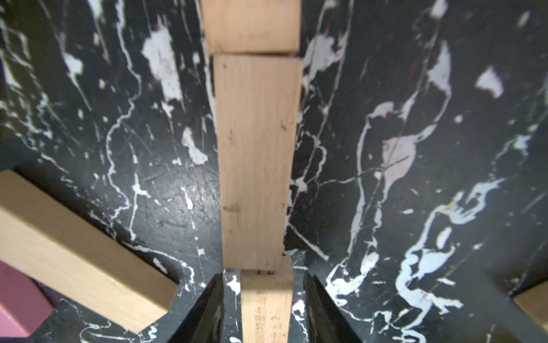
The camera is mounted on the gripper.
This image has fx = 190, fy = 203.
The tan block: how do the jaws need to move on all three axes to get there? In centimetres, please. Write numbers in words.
left by zero centimetres, down by zero centimetres, back by one centimetre
